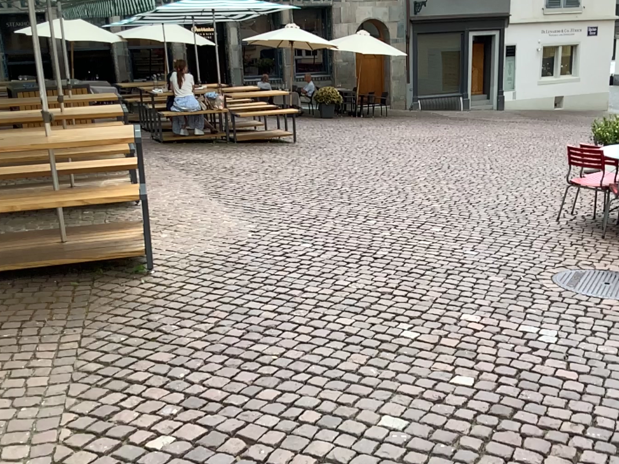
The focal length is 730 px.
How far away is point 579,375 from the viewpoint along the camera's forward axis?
11.1 ft

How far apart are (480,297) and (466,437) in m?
1.82

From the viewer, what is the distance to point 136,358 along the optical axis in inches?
141

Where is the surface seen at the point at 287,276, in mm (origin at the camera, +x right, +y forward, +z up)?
(-140, 4772, -290)

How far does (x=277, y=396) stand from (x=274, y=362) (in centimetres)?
37

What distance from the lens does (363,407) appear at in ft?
10.0

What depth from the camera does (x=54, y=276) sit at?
490 centimetres

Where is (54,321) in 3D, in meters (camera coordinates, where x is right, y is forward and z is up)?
(-1.41, 4.11, -0.49)

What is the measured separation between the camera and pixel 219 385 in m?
3.27

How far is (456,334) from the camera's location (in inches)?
153

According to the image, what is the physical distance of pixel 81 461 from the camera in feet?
8.83

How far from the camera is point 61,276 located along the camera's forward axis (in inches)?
192

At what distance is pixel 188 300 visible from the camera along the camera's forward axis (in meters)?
4.37

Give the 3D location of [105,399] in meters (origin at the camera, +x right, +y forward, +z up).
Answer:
(-0.87, 3.16, -0.72)
